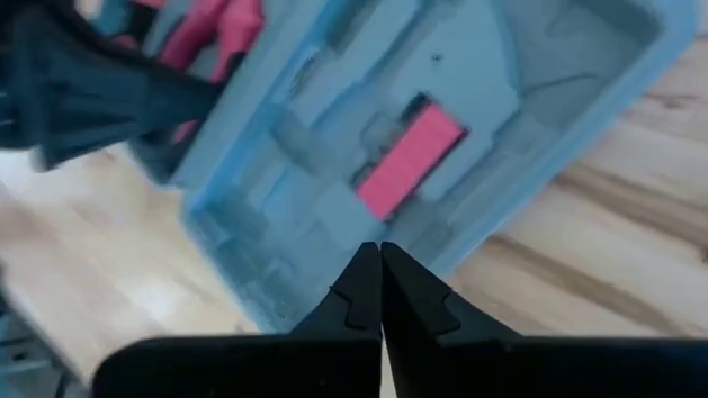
lens-to-surface at (704, 43) distance	11.9 cm
range to the bit holder at (410, 161)	15.5 cm
the surface at (410, 45) camera distance	15.6 cm
